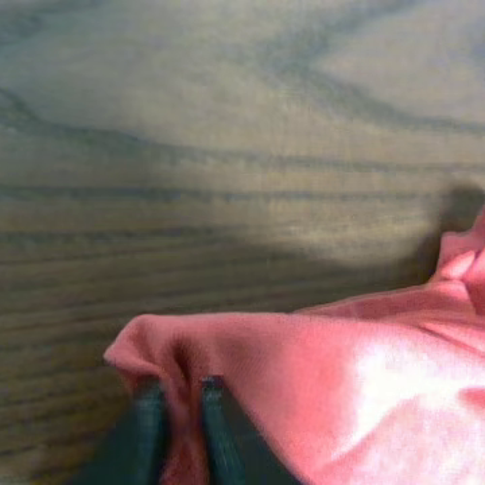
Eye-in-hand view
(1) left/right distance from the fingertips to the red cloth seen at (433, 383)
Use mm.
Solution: right: 71 mm
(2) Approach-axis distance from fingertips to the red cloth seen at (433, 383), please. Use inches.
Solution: 0.8 in
